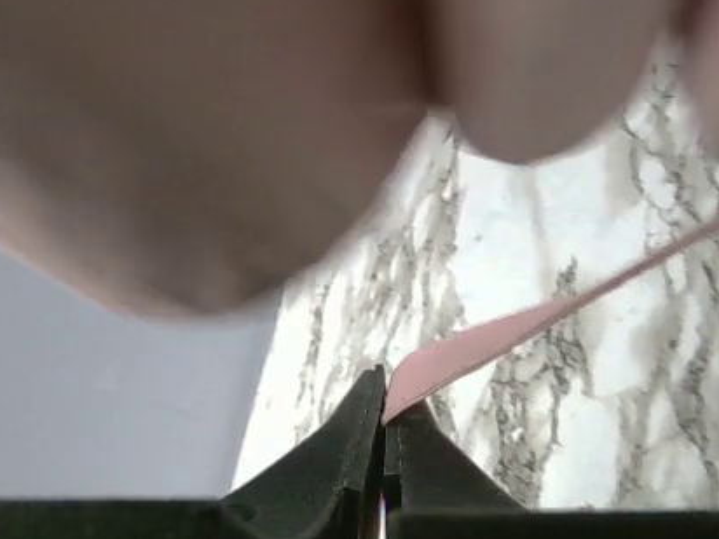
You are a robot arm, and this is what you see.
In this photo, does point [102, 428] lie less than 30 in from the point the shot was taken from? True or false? True.
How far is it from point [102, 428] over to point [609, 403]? Estimated: 15.2 in.
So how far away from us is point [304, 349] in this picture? The camera is 21.6 in from point [304, 349].
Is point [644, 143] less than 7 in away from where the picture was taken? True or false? False.
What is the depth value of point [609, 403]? Its depth is about 11.4 in.
